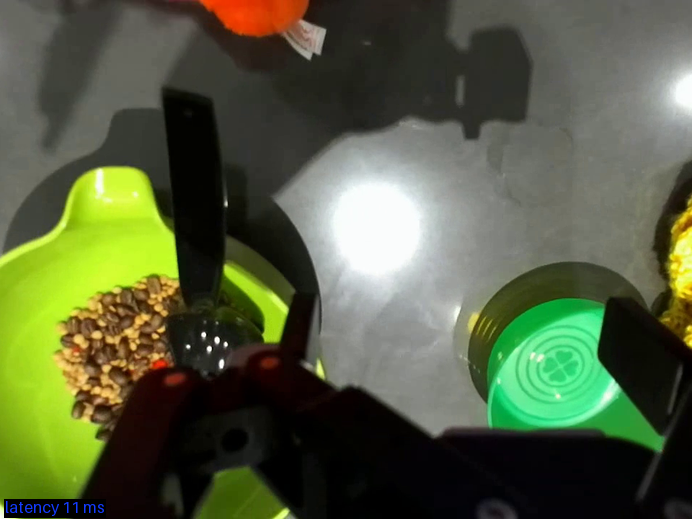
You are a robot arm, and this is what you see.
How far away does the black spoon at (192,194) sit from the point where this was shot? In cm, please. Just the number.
20.0

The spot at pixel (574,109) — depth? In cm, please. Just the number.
30.0

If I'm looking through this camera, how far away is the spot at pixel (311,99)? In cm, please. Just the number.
30.0

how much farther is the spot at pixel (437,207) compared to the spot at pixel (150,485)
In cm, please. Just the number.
23.7

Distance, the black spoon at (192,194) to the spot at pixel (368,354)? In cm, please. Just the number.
18.9

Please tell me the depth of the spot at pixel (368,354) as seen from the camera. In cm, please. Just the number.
35.1

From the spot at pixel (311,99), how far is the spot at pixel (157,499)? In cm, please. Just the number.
25.4

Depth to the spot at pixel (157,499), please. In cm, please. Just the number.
8.0

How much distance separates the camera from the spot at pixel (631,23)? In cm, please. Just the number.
28.6

